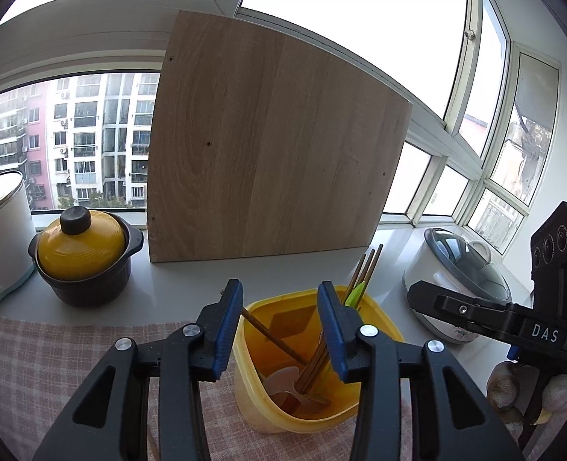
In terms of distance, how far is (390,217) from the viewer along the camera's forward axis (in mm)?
825

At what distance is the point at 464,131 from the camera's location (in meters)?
0.760

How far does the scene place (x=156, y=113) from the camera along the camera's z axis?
255 mm

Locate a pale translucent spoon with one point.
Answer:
(283, 379)

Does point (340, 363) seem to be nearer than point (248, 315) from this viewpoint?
Yes

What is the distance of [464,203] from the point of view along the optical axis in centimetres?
119.0

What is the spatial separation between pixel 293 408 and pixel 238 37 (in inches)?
19.18

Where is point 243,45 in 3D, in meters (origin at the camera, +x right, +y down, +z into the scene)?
(-0.057, -0.271, 0.256)

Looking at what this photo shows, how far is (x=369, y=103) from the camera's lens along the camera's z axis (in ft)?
1.326

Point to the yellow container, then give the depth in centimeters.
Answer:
[381, 319], 20.2 centimeters

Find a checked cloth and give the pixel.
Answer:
(33, 352)

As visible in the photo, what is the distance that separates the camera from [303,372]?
8.11 inches

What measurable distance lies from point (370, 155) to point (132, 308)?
1.756 ft

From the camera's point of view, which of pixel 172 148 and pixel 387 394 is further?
pixel 172 148

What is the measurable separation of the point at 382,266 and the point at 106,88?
72.9 centimetres

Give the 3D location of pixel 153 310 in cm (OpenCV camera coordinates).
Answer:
(-18.4, 11.5, 28.1)

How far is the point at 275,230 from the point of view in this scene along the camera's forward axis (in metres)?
0.446

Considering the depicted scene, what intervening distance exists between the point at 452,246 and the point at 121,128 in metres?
0.749

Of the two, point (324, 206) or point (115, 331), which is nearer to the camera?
point (115, 331)

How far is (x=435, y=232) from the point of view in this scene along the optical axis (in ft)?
1.478
